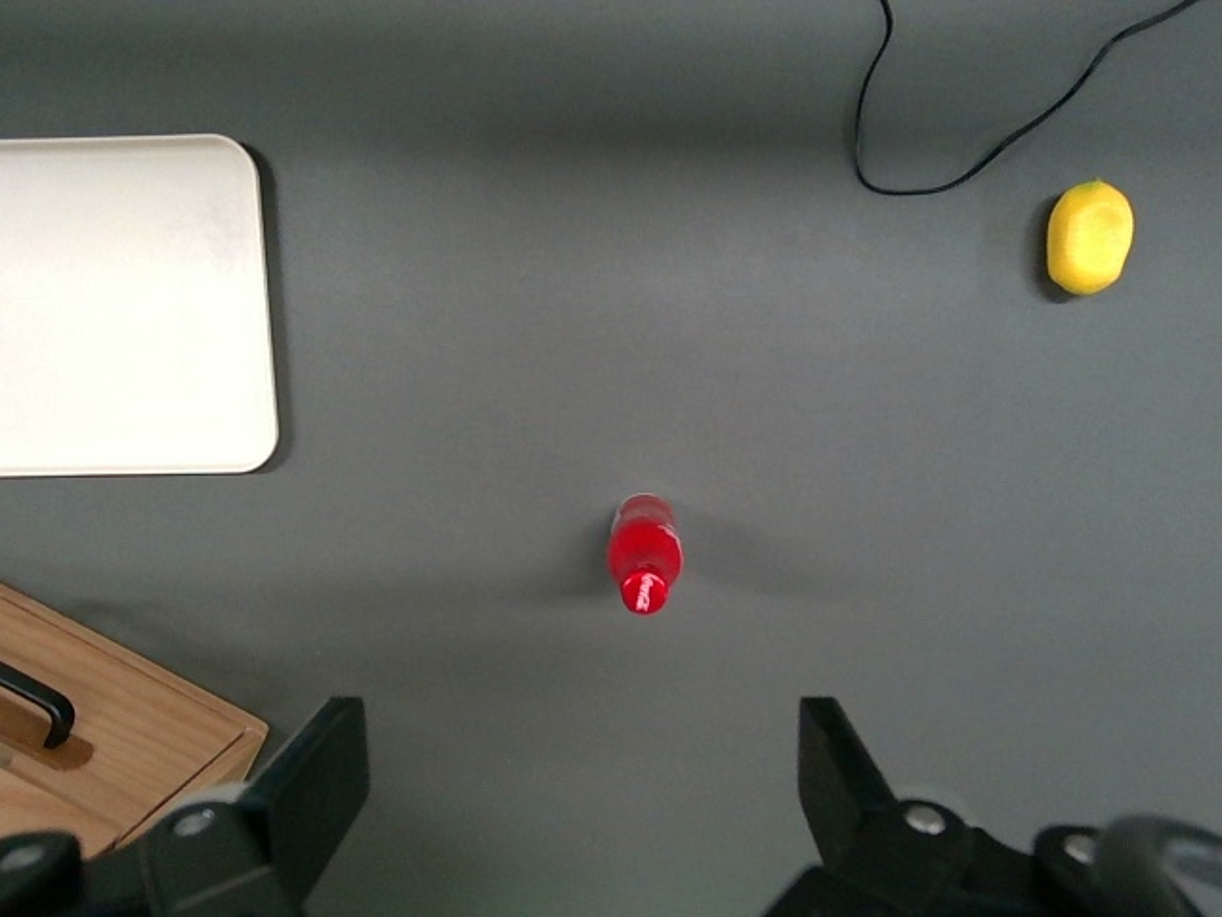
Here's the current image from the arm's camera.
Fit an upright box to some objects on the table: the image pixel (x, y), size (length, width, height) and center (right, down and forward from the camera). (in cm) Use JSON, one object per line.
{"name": "red bottle", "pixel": [644, 551], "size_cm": [4.7, 3.8, 18.9], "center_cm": [2.4, 5.8, 51.9]}
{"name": "yellow lemon", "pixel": [1089, 239], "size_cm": [8.1, 5.1, 4.3], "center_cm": [35.7, -16.5, 55.2]}

